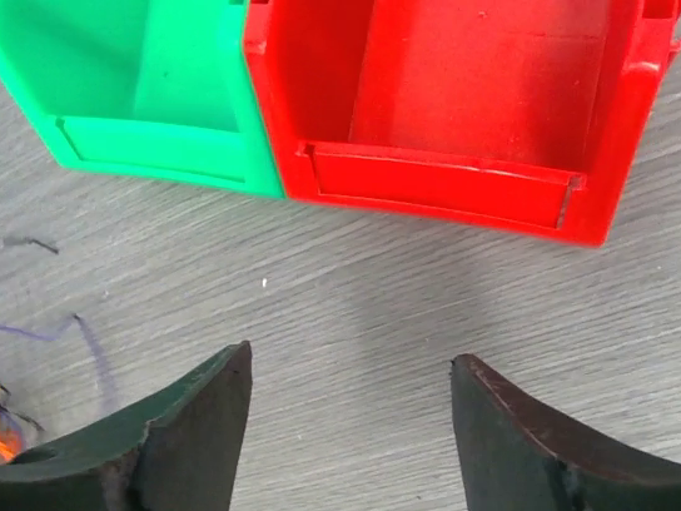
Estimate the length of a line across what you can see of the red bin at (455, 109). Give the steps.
Physical size: about 11.9 cm
Edge pixels: (266, 122), (644, 122)
Size in the image = 644 - 266 = 378 px
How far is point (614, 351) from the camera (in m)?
0.208
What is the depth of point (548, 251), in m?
0.215
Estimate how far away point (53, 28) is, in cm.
22.7
